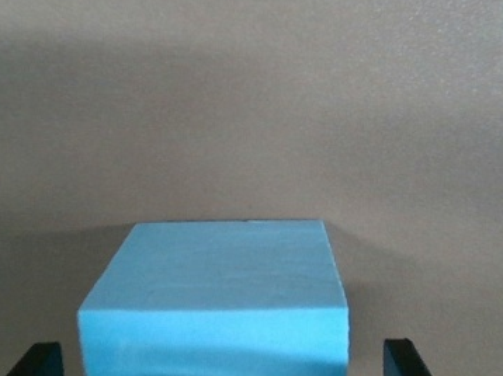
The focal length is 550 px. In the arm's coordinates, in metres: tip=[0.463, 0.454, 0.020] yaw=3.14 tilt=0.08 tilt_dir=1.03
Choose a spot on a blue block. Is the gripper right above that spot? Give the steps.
Blue block: pixel (215, 371)
Spot straight below the gripper: (224, 352)
Error right in the image ≈ 0.002 m
Error up in the image ≈ 0.018 m, ignoring height (the point only appears below the landing spot because of the viewpoint)
Image right, in the arm's axes = (cos(yaw), sin(yaw)) = (cos(3.14), sin(3.14)) = (-1.000, 0.002)
Image up, in the arm's axes = (-sin(yaw), cos(yaw)) = (-0.002, -1.000)
Move = error right × image right + error up × image up = 0.002 × (-1.000, 0.002) + 0.018 × (-0.002, -1.000) = (-0.002, -0.018) m
New position = tip + move = (0.463, 0.454) + (-0.002, -0.018) = (0.461, 0.436) m
Length of the move = √((-0.002)² + (-0.018)²) = 0.018 m
Lined up (within 0.02 m)? 0.018 < 0.02, so yes
